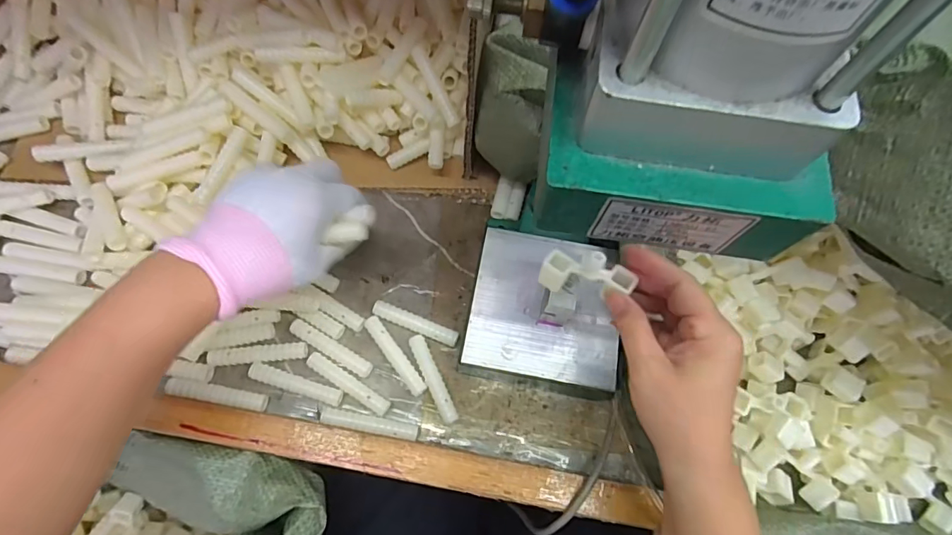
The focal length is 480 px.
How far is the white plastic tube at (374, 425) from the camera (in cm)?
39.3
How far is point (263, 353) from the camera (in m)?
0.41
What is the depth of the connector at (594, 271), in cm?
31.7
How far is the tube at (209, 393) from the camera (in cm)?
39.6
